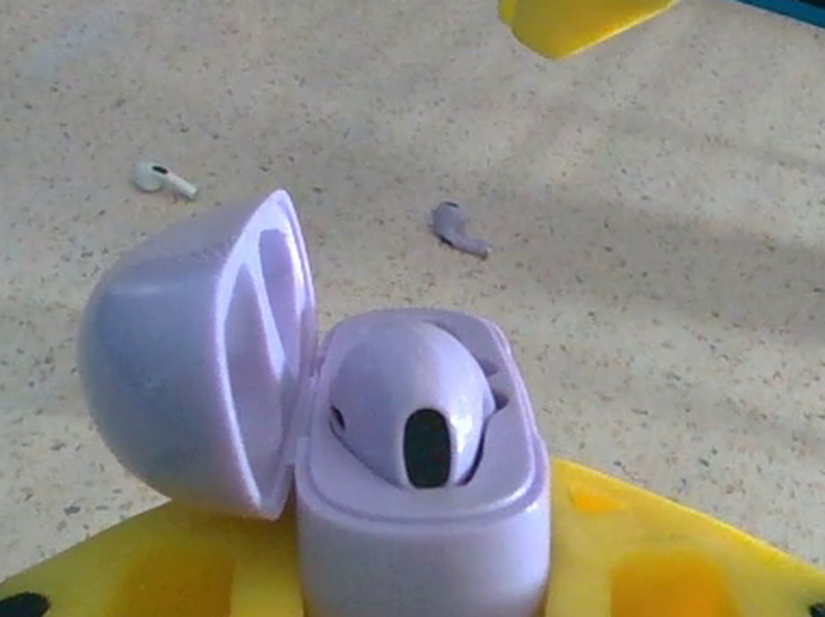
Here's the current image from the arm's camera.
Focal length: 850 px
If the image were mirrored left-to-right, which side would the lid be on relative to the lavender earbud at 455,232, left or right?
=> right
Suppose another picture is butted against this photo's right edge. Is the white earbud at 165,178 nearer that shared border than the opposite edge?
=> no
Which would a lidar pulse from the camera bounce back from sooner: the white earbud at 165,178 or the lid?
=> the lid
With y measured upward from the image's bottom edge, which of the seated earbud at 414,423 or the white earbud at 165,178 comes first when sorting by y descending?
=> the white earbud
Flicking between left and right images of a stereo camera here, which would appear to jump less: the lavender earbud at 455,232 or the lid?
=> the lavender earbud
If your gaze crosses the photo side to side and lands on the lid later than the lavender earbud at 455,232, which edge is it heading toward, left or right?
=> left
